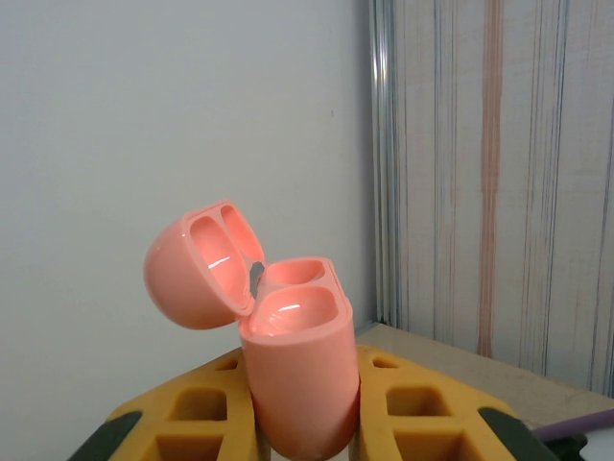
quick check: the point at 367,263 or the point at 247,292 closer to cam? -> Comparing the point at 367,263 and the point at 247,292, the smaller distance from the camera belongs to the point at 247,292.
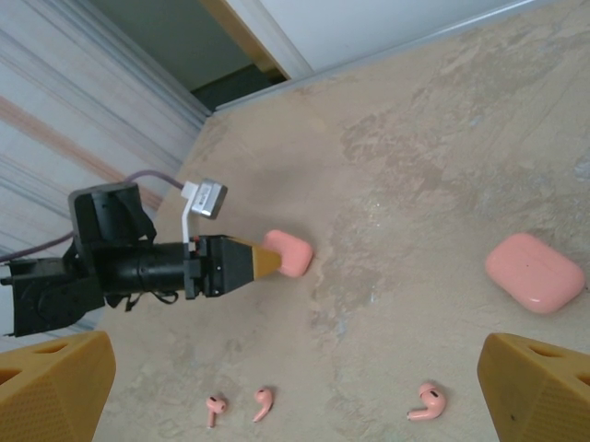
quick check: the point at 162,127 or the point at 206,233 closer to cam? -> Comparing the point at 162,127 and the point at 206,233, the smaller distance from the camera belongs to the point at 206,233.
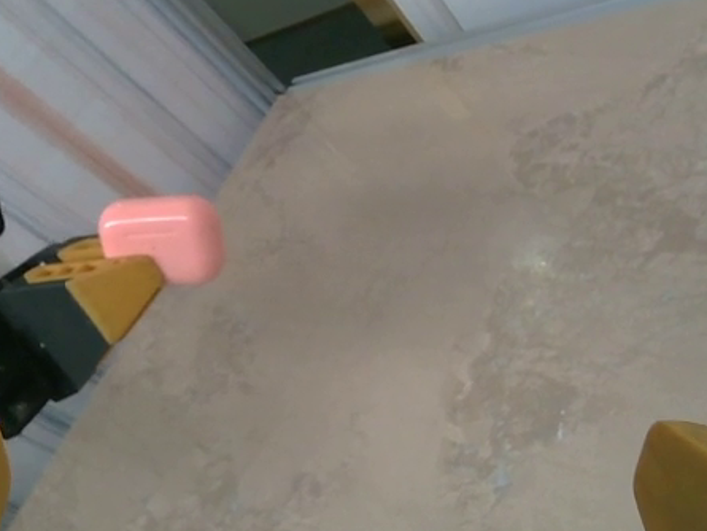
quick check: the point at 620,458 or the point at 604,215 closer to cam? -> Comparing the point at 620,458 and the point at 604,215, the smaller distance from the camera belongs to the point at 620,458.
